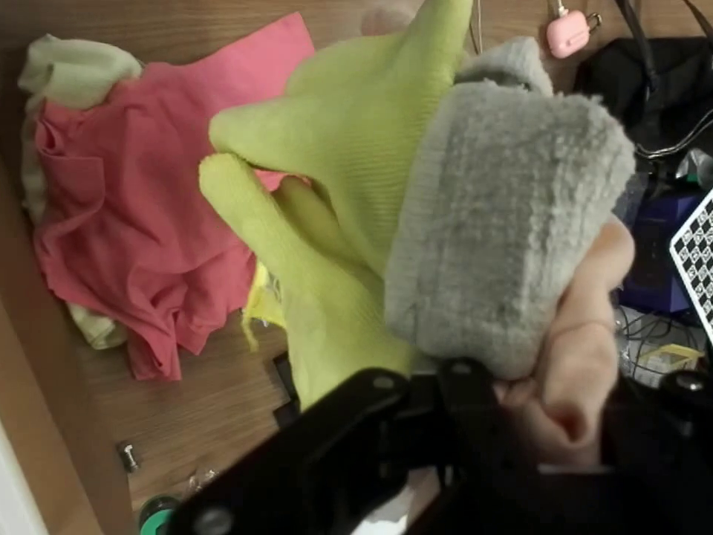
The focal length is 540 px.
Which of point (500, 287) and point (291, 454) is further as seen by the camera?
point (500, 287)

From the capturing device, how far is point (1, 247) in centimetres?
35.2

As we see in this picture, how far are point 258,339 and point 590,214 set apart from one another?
0.563 m

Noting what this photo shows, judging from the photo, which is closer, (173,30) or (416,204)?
(416,204)

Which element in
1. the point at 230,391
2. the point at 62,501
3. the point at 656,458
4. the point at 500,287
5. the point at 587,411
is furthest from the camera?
the point at 230,391

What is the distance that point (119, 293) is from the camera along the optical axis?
506 mm

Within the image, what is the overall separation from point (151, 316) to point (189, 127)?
17.9cm

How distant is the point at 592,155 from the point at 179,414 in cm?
59.2

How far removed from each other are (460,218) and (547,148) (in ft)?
0.089

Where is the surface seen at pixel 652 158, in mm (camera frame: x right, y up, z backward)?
(434, 160, -769)

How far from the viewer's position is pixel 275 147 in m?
0.188

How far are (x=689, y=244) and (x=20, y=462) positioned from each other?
2.592 ft

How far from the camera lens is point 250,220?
0.195 metres

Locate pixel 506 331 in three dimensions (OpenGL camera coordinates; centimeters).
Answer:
(3.7, -1.6, -13.2)

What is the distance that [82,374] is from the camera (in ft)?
1.819

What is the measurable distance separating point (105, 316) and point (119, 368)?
8.2 cm

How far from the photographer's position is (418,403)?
0.397 ft

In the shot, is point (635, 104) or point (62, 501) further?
point (635, 104)

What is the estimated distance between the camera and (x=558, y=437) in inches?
4.38

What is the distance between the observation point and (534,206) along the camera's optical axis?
0.128 m

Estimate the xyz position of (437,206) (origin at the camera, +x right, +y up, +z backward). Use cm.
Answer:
(2.1, 1.6, -14.2)

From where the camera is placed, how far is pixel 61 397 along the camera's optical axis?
0.370 meters

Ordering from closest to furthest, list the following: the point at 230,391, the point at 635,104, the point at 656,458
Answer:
the point at 656,458 < the point at 230,391 < the point at 635,104
